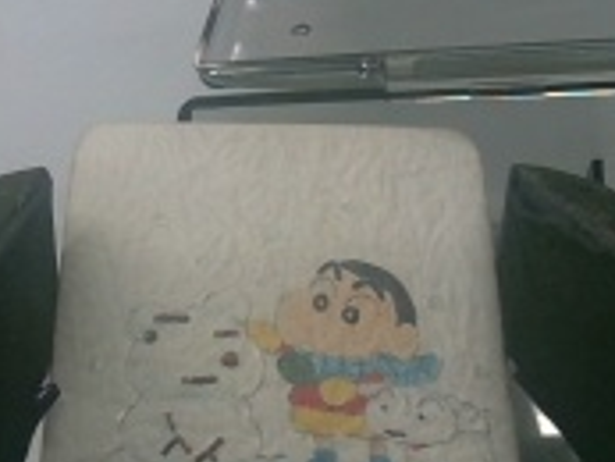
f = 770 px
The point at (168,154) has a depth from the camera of 9.6 cm.
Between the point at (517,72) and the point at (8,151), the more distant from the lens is the point at (8,151).
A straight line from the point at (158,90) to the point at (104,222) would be 9.1 cm long.
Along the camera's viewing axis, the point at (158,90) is 17.7 cm out.
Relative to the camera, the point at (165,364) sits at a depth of 8.6 cm.
